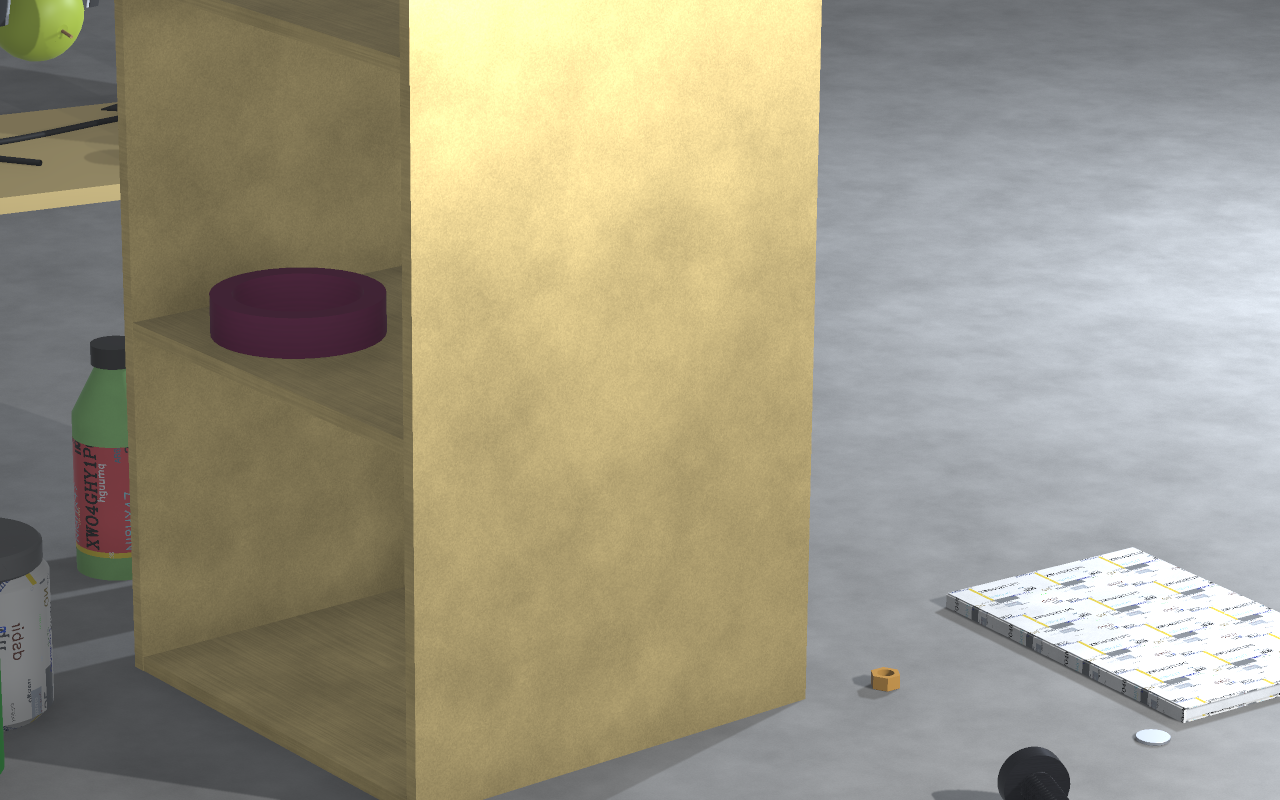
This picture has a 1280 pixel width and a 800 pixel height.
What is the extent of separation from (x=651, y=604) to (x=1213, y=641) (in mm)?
380

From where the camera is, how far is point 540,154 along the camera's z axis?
2.190 meters

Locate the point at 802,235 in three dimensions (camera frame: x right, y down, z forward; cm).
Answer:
(9.2, -9.3, 232.7)

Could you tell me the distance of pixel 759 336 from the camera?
2325mm

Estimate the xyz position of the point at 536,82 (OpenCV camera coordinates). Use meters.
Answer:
(-0.055, -0.168, 2.176)

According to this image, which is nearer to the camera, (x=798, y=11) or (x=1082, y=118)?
(x=798, y=11)

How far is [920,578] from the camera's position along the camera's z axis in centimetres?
261.4

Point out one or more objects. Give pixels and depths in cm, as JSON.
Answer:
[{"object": "book", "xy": [1139, 630], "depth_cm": 250.7}, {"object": "coin", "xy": [1153, 737], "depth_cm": 236.7}]

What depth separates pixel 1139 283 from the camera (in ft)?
10.634

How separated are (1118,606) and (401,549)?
17.54 inches

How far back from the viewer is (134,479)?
2.419 m

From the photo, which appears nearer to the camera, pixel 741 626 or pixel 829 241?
pixel 741 626

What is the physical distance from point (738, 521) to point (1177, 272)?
3.303 ft

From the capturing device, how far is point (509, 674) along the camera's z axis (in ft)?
7.444

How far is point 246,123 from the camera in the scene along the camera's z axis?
2.403m

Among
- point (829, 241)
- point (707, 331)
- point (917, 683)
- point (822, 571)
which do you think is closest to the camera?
point (707, 331)

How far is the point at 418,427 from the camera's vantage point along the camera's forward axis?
2.184 metres

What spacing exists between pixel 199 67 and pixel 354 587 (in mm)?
360
